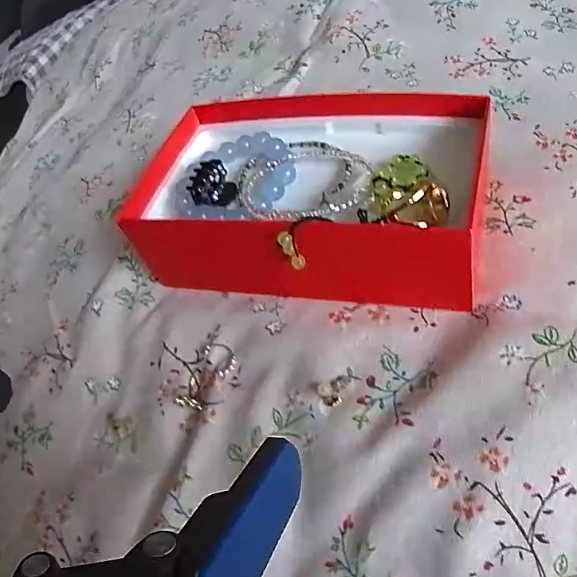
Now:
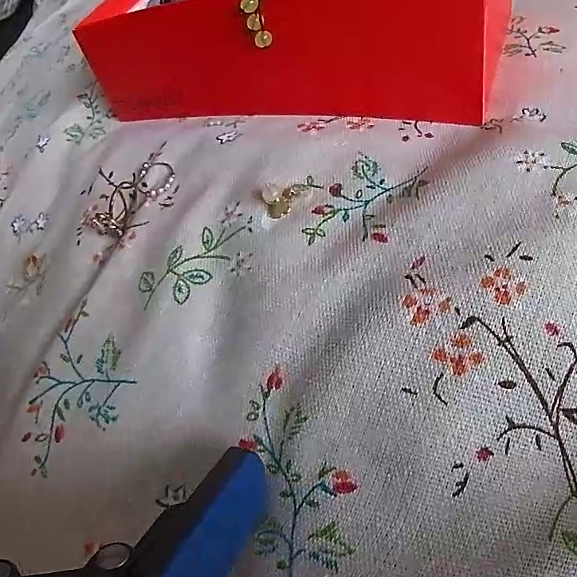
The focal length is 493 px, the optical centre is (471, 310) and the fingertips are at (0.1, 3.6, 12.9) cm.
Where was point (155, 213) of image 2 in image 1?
[227, 393]
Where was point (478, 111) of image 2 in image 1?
[469, 302]
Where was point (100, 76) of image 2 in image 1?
[144, 252]
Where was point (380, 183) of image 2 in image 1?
[402, 374]
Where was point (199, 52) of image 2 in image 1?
[240, 258]
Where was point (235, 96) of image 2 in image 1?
[272, 284]
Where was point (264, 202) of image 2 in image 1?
[319, 393]
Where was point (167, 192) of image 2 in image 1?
[232, 373]
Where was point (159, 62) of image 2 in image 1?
[203, 258]
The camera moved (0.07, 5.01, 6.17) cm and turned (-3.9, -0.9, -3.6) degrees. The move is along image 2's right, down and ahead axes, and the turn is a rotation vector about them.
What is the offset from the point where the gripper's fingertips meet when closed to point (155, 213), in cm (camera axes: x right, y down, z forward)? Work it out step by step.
Same point in image 1: (227, 393)
Lens distortion: too large to triangulate
Estimated depth ≈ 14.3 cm
Right of the camera ≈ -11.0 cm
Down from the camera ≈ -3.4 cm
Offset = (right, down, depth) - fingertips = (-11.0, -3.4, 14.3) - (0.1, 3.6, 12.9) = (-11.1, -7.0, 1.4) cm
Would the fingertips close on that exact spot? no
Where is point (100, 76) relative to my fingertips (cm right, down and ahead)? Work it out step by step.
Same point in image 1: (144, 252)
Lens distortion: too large to triangulate
Estimated depth ≈ 15.2 cm
Right of the camera ≈ -16.3 cm
Down from the camera ≈ -10.3 cm
Offset = (right, down, depth) - fingertips = (-16.3, -10.3, 15.2) - (0.1, 3.6, 12.9) = (-16.4, -13.9, 2.3) cm
Would the fingertips close on that exact spot? no
